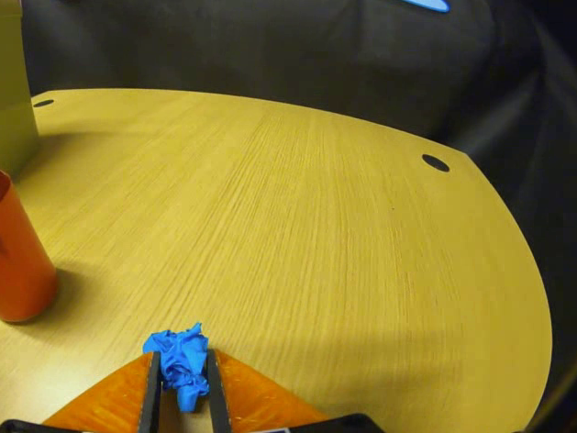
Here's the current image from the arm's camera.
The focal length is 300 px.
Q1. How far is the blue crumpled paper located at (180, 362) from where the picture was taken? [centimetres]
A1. I'd say 12.3 cm.

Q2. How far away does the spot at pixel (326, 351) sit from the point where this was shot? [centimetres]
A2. Its depth is about 17.8 cm.

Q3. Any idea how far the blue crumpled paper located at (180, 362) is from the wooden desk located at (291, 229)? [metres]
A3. Roughly 0.169 m in a straight line.

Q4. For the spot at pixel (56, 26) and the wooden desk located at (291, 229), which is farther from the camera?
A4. The spot at pixel (56, 26) is the more distant one.

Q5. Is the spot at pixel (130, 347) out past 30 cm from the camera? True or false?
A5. false

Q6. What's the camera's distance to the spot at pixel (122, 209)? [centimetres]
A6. About 23.9 cm.

